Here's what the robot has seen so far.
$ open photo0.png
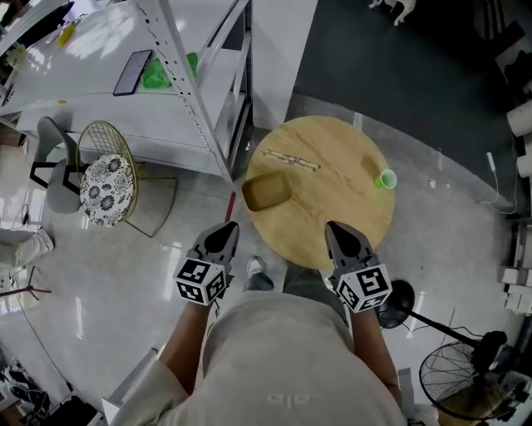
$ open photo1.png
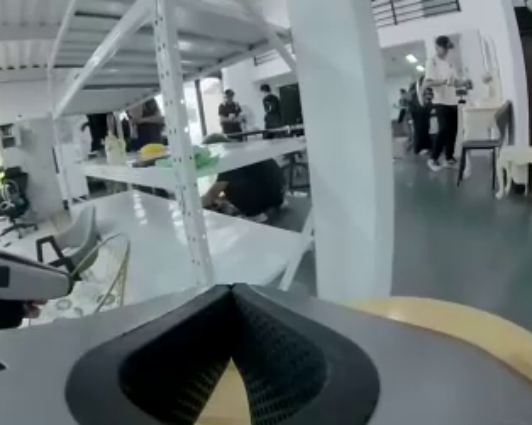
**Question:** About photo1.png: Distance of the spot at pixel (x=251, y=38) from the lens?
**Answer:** ~86.5 cm

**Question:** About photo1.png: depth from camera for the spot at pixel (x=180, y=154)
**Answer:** ~50.8 cm

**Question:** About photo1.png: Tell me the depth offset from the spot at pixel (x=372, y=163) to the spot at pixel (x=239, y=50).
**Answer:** ~27.6 cm

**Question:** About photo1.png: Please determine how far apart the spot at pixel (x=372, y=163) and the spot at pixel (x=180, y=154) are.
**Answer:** ~53.0 cm

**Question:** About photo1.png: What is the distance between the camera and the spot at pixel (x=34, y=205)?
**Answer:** ~332.9 cm

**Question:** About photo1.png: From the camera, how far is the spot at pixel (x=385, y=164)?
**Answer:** ~80.2 cm

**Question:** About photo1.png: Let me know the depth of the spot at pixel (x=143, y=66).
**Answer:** ~94.0 cm

